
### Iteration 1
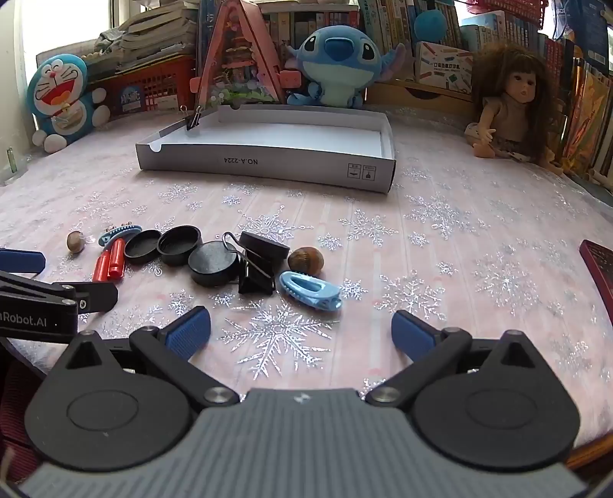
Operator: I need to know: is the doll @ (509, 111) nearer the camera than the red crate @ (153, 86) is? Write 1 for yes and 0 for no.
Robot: 1
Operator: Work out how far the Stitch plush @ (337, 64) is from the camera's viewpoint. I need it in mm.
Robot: About 393 millimeters
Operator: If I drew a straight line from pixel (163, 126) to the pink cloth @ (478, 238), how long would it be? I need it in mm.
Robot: About 540 millimeters
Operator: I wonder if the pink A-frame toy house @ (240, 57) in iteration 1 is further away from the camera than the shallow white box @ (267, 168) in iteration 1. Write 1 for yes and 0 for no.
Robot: 1
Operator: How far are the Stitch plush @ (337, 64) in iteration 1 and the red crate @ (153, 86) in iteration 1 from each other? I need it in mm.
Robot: About 442 millimeters

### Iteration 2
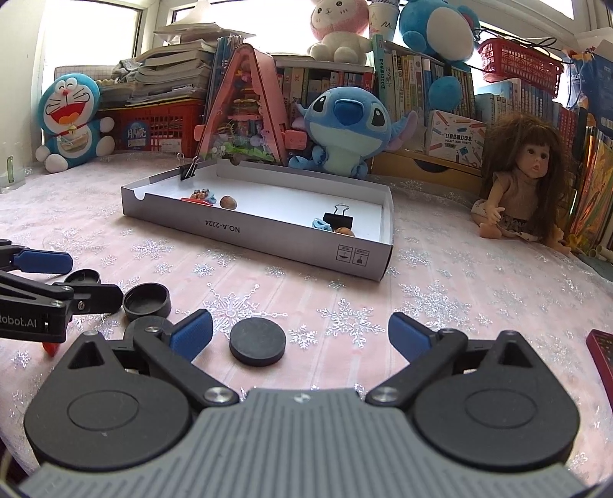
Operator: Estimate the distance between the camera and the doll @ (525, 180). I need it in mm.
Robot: About 373 millimeters

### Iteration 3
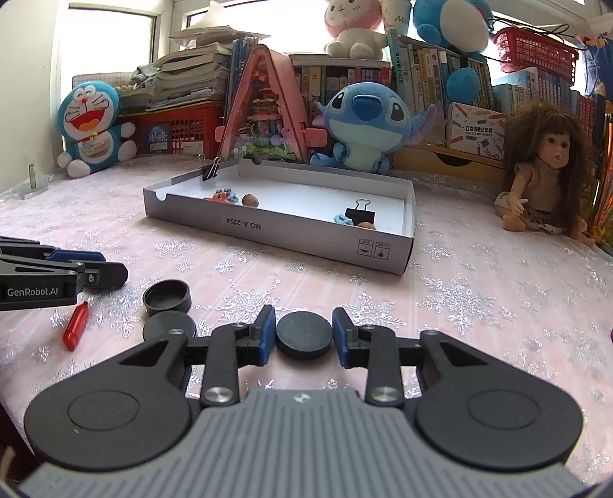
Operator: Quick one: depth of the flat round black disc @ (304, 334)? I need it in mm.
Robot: About 147 millimeters
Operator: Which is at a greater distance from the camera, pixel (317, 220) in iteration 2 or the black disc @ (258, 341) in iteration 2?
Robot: Pixel (317, 220) in iteration 2
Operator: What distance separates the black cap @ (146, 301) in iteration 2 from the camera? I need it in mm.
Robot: About 168 millimeters
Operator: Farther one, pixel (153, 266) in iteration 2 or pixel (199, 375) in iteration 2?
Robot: Pixel (153, 266) in iteration 2
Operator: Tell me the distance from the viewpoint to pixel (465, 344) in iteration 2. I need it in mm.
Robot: About 74 millimeters
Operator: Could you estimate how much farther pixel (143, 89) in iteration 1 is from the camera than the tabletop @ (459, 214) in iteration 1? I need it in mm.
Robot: About 293 millimeters
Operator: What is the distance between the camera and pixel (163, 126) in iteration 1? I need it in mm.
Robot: About 469 millimeters
